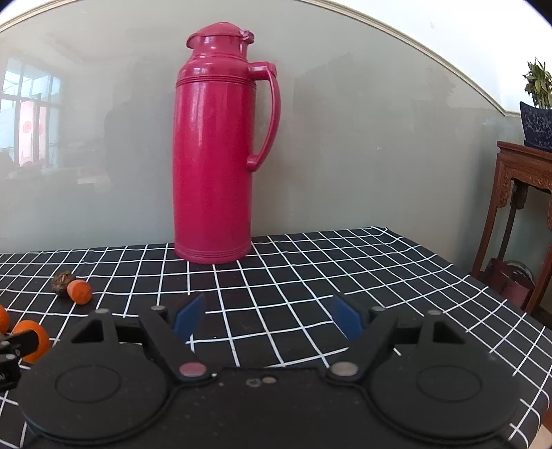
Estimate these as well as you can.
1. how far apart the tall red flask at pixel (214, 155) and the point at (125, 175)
~7.9 inches
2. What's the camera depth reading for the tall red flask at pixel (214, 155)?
~13.8 inches
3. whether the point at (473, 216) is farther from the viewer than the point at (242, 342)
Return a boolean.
true
